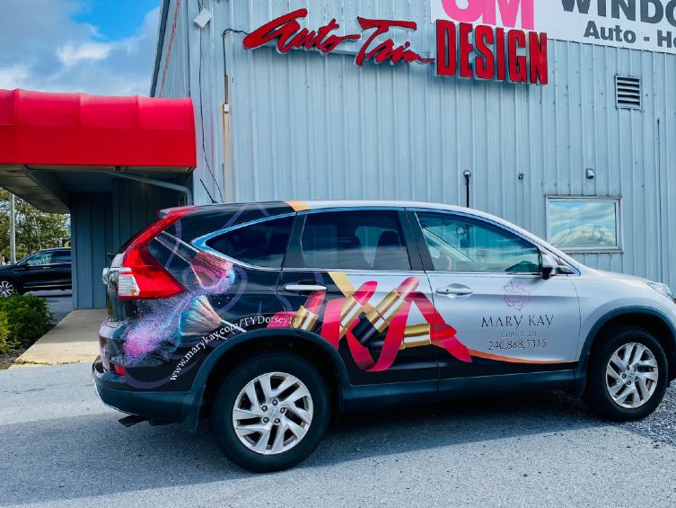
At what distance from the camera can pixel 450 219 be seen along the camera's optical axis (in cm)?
460

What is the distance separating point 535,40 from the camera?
1134 cm

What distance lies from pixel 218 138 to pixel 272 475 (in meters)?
6.93

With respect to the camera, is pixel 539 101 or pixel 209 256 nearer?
pixel 209 256

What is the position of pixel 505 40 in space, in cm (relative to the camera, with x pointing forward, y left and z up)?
(1122, -313, 398)

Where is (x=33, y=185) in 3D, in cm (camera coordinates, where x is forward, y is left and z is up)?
(1143, 570, 128)

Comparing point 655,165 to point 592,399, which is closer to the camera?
point 592,399

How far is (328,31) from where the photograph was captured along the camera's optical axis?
9.98m

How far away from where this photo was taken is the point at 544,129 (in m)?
11.6

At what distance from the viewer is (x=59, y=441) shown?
475cm

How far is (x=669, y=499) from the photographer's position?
3.40 metres

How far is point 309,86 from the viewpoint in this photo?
33.6 ft

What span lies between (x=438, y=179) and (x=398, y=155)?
88cm

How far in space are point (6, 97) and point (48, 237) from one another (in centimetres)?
3633

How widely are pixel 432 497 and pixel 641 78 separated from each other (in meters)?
11.7

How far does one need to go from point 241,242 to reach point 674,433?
3491mm

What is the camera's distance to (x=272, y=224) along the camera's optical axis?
414cm

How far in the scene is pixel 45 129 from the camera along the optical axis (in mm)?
8787

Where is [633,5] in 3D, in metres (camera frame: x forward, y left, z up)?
(12.25, -6.02, 5.05)

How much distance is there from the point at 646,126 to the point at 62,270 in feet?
58.7

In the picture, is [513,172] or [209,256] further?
[513,172]

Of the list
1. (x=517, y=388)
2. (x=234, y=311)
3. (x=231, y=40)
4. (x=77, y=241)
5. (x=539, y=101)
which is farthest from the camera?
(x=77, y=241)

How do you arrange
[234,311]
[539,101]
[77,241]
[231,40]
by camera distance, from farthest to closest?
[77,241], [539,101], [231,40], [234,311]
